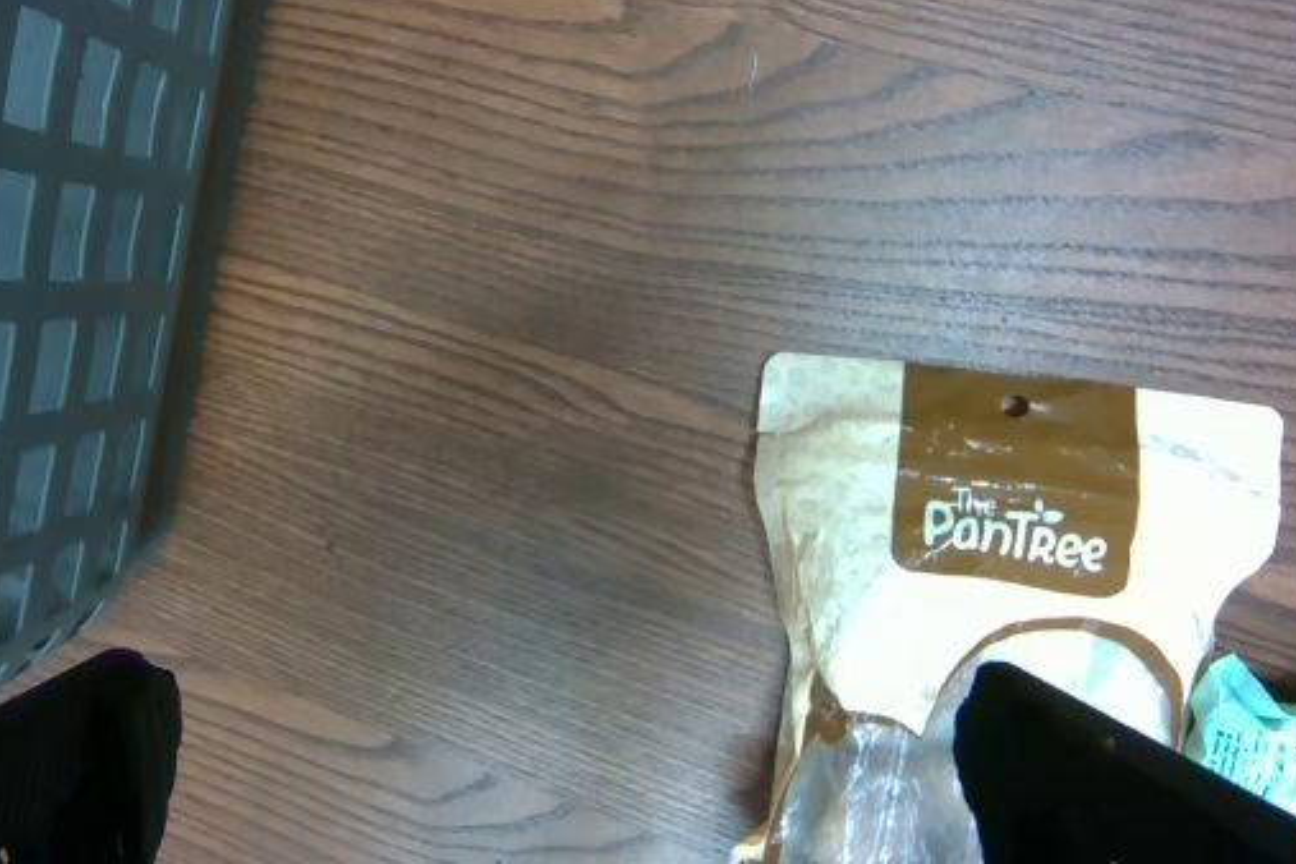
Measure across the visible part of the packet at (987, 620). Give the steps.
Real span ~ 13.1 cm
Edge pixels: (780, 608), (1211, 634)
Apparent span = sqrt((1211 - 780)**2 + (634 - 608)**2) = 432 px
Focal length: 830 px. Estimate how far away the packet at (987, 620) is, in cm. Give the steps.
Distance = focal length * real span / apparent span = 830 * 13.1 / 432 = 25.2 cm
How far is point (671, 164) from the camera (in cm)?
27.9
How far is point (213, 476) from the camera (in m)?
0.327
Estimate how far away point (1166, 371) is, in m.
0.257
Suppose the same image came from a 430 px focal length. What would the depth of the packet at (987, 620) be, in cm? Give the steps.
Distance = focal length * real span / apparent span = 430 * 13.1 / 432 = 13.0 cm
